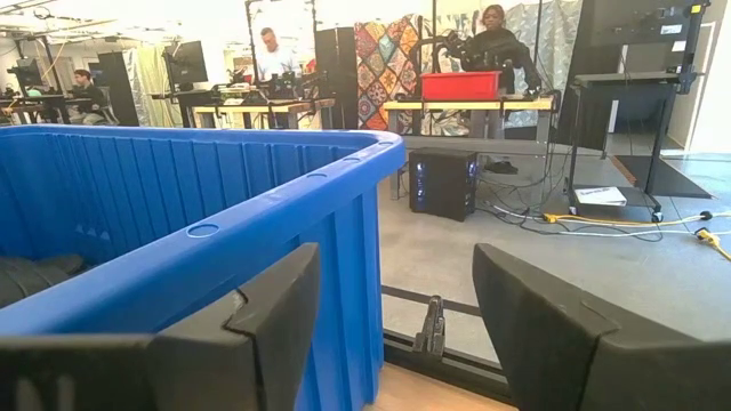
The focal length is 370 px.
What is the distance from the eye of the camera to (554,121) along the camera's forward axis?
271.4 centimetres

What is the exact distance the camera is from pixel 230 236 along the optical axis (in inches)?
4.79

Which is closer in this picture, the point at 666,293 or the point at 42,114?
the point at 666,293

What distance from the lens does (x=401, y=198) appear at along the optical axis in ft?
10.746

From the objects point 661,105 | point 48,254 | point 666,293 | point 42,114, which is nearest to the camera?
point 48,254

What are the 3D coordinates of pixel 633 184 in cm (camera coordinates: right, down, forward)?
(240.6, -17.7, 323.3)

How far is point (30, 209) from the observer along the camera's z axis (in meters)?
0.513

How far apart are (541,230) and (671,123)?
3.670 metres

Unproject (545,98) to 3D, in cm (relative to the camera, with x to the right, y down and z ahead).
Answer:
(122.9, -71.2, 246.0)

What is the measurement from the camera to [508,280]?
82 millimetres

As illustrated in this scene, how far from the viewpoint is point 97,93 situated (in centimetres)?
425.0

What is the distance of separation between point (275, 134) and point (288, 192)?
164 millimetres

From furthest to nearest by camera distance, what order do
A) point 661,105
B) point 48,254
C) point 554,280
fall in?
1. point 661,105
2. point 48,254
3. point 554,280

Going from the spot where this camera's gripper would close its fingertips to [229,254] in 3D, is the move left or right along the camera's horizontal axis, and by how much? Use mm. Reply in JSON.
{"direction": "left", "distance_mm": 55}

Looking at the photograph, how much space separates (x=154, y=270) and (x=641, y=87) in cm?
300.8

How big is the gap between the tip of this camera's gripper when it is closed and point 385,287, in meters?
1.901

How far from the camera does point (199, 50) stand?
3441 mm

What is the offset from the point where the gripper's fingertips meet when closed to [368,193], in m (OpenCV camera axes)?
(-0.008, -0.025, 0.101)

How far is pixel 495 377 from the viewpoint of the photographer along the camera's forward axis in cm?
28.4

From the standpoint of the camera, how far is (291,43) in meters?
3.694

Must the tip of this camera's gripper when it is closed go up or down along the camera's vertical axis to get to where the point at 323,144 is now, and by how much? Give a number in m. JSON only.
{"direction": "up", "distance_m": 0.065}

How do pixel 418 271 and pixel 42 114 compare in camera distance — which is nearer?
pixel 418 271

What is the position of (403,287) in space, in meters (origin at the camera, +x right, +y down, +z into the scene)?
(0.215, 0.440, 1.953)

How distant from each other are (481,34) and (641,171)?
2.108 meters

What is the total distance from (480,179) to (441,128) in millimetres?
579

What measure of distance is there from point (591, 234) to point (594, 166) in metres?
1.822
